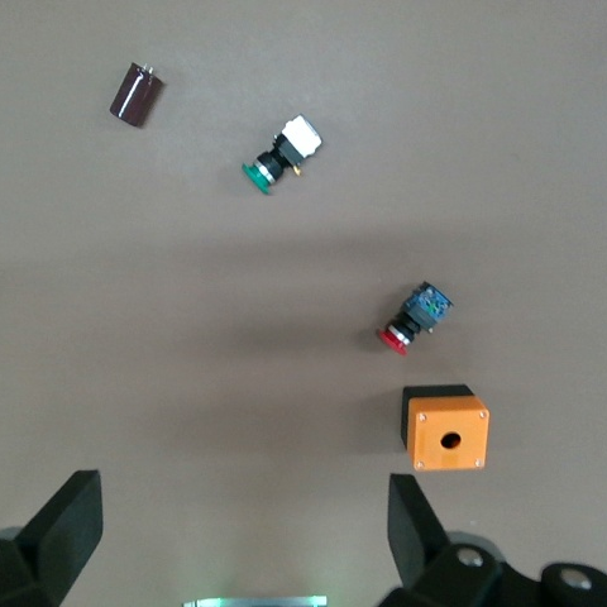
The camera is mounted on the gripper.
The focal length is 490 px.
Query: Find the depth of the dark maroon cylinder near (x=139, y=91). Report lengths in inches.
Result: 18.1 in
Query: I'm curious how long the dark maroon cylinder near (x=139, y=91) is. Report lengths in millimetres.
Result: 54 mm
